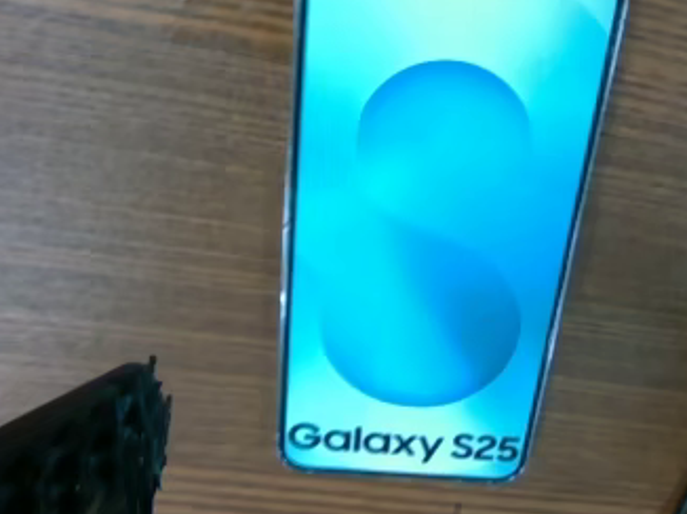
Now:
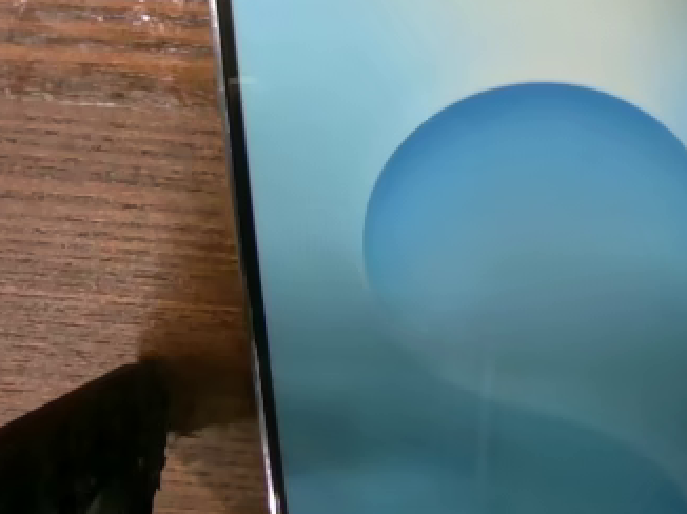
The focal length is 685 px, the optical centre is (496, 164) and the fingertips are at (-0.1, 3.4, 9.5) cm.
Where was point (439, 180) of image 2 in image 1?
[398, 106]
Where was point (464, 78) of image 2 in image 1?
[417, 55]
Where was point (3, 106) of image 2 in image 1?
[162, 48]
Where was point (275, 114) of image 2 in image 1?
[321, 64]
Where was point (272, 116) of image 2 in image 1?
[320, 65]
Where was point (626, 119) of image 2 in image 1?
[492, 84]
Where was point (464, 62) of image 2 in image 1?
[418, 46]
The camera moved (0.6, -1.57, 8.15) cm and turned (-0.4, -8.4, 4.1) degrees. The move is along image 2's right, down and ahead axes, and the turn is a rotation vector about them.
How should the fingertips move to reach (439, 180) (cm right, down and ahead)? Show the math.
In image 1: (398, 106)
Lens distortion: small
With the camera's turn undone = (398, 106) rotated by (0.4, 8.4, -4.1) degrees = (495, 105)
Parallax in y = 105 - 180 = -75 px
Pixels from centre = 105 - 164 = -59 px
Depth = (focal length * move down - pixels from centre * move ahead) / parallax = (685 * (-1.57) - (-59) * 8.15) / (-75) = (-1075.45 - (-480.85)) / (-75) = -594.6 / (-75) = 7.9 cm
Right of the camera = (x - centre x) * depth / focal length = (439 - 496) * 7.9 / 685 = -0.7 cm
Down from the camera = (y - centre y) * depth / focal length = (180 - 164) * 7.9 / 685 = 0.2 cm
Offset = (right, down, depth) - fingertips = (-0.7, 0.2, 7.9) - (-0.1, 3.4, 9.5) = (-0.6, -3.2, -1.6) cm
Would the fingertips close on that exact spot? no
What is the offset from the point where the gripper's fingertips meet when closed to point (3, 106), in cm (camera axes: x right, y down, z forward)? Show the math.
In image 1: (162, 48)
Lens distortion: small
With the camera's turn undone = (162, 48) rotated by (0.4, 8.4, -4.1) degrees = (271, 69)
Parallax in x = 271 - 3 = 268 px
Pixels from centre = 271 - 496 = -225 px
Depth = (focal length * move right - pixels from centre * move ahead) / parallax = (685 * 0.6 - (-225) * 8.15) / 268 = (411 - (-1833.75)) / 268 = 2244.75 / 268 = 8.4 cm
Right of the camera = (x - centre x) * depth / focal length = (3 - 496) * 8.4 / 685 = -6.0 cm
Down from the camera = (y - centre y) * depth / focal length = (106 - 164) * 8.4 / 685 = -0.7 cm
Offset = (right, down, depth) - fingertips = (-6.0, -0.7, 8.4) - (-0.1, 3.4, 9.5) = (-5.9, -4.1, -1.1) cm
Would the fingertips close on that exact spot? no
